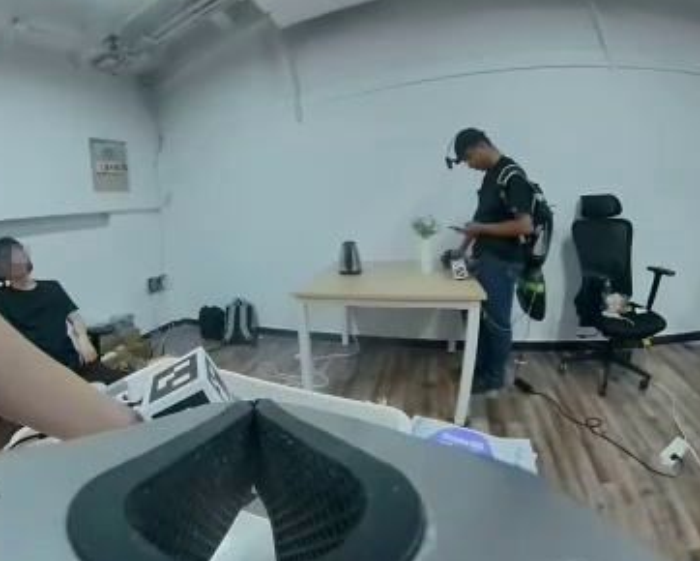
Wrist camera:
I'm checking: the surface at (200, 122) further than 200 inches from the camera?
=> No
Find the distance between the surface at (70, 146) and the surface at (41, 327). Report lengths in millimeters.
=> It comes to 1904 millimeters.
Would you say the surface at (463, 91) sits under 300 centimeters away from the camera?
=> Yes
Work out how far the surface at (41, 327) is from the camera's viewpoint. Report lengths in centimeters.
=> Looks like 93.8 centimeters.
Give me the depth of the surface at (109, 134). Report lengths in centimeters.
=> Roughly 204.6 centimeters.
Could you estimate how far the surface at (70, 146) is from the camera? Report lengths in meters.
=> 1.660 meters, roughly.
